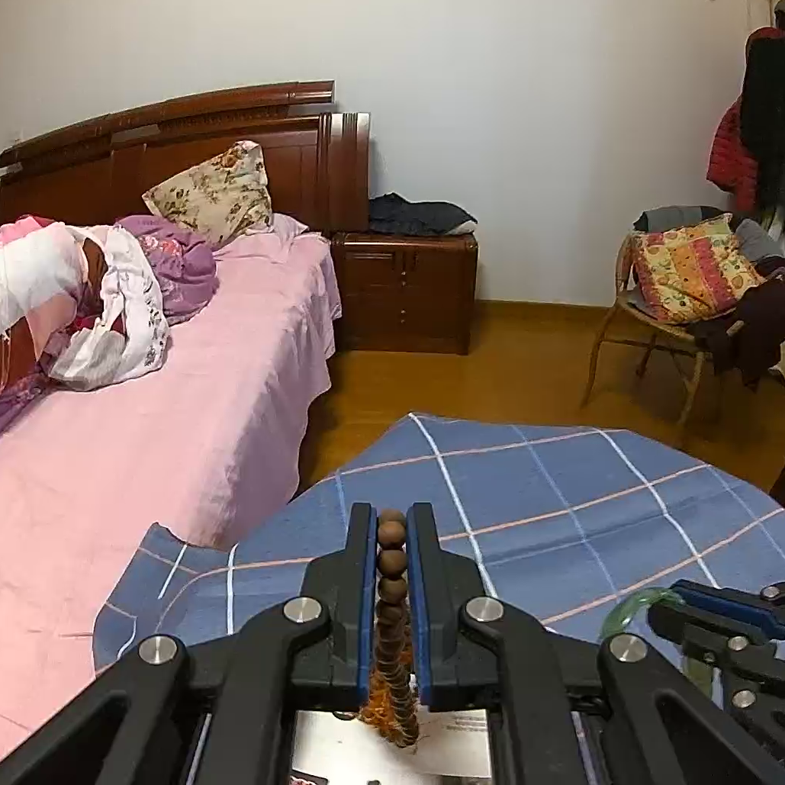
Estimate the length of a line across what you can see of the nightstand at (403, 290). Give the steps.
Actual size ~ 44.5 cm
Edge pixels: (403, 350), (404, 236)
Size in the image = sqrt((404 - 403)**2 + (350 - 236)**2) = 114 px
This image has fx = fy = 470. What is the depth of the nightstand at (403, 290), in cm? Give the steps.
Depth = focal length * actual size / size in the image = 470 * 44.5 / 114 = 183.5 cm
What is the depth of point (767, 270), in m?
1.078
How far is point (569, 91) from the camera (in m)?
1.621
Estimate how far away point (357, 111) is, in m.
1.700
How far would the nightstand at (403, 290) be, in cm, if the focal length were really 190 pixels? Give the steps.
Depth = focal length * actual size / size in the image = 190 * 44.5 / 114 = 74.2 cm
